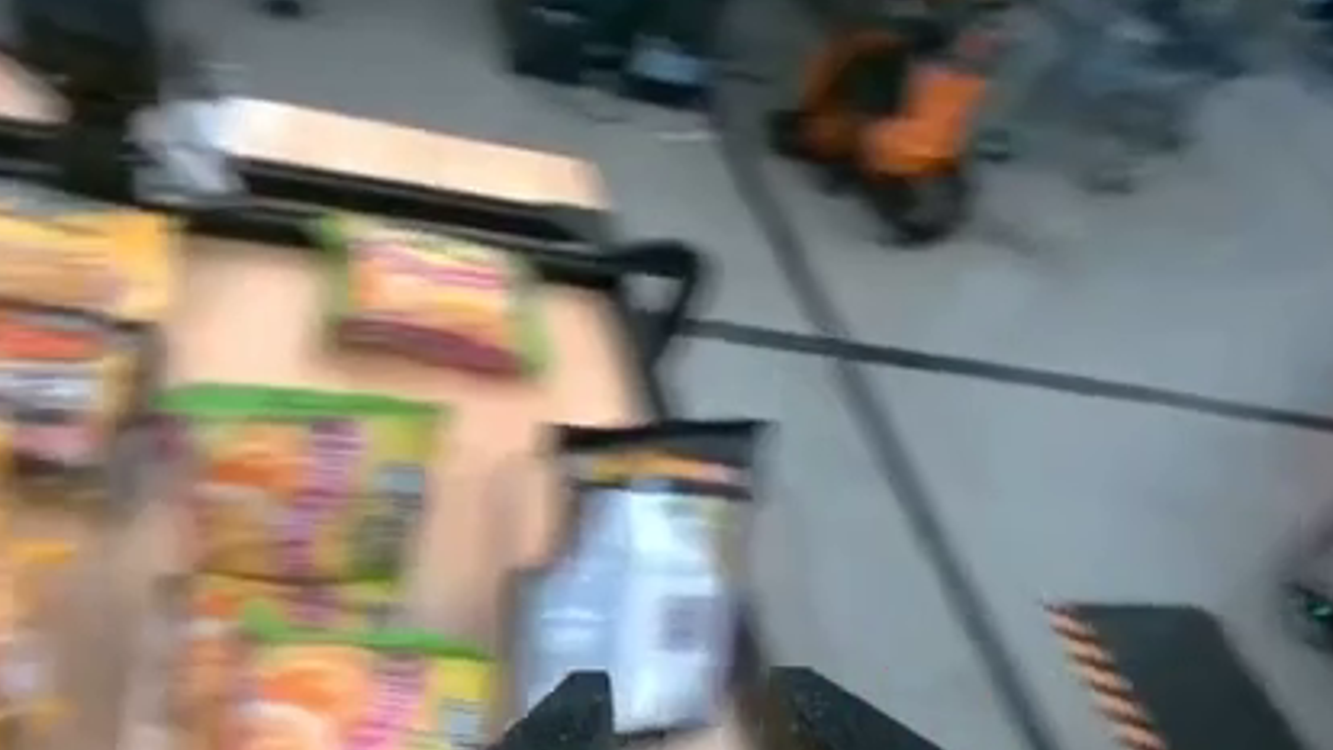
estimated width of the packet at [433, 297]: 14.1 centimetres.
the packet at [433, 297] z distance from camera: 68.5 centimetres.
